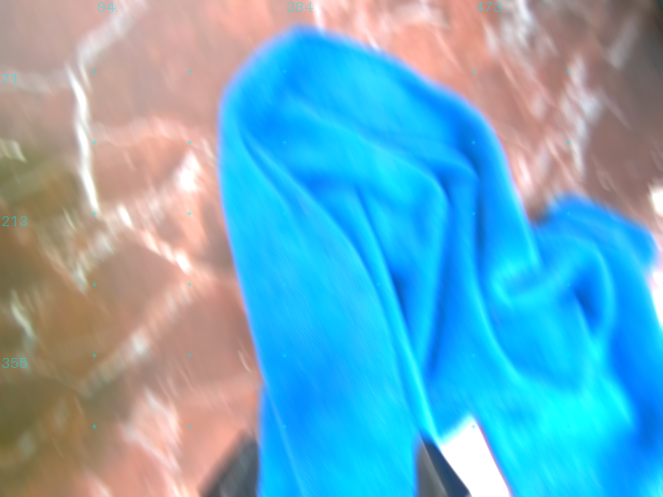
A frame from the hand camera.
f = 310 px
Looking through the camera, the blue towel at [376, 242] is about 169mm away.
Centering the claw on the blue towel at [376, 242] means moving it 22mm right and 27mm up.
